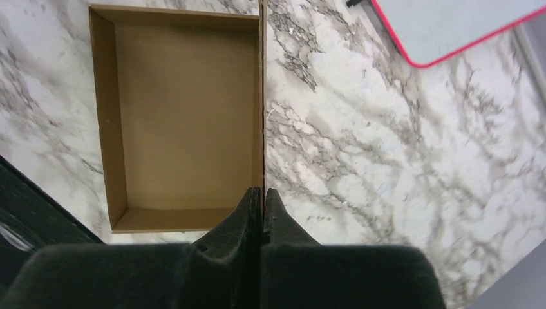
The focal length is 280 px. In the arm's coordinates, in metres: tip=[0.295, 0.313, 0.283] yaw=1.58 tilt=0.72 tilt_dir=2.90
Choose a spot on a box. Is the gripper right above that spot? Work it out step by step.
Box: pixel (177, 58)
Going straight down, the gripper lands at: (233, 138)
Gap right in the picture ≈ -0.069 m
Gap up in the picture ≈ 0.109 m
Picture right, in the arm's axes = (cos(yaw), sin(yaw)) = (cos(1.58), sin(1.58)) = (-0.009, 1.000)
Picture up, in the arm's axes = (-sin(yaw), cos(yaw)) = (-1.000, -0.009)
Move = gap right × picture right + gap up × picture up = -0.069 × (-0.009, 1.000) + 0.109 × (-1.000, -0.009) = (-0.108, -0.070) m
Target = tip + move = (0.295, 0.313) + (-0.108, -0.070) = (0.187, 0.243) m
Distance to move = √((-0.108)² + (-0.070)²) = 0.129 m
Lined up (within 0.02 m)? 0.129 ≥ 0.02, so no
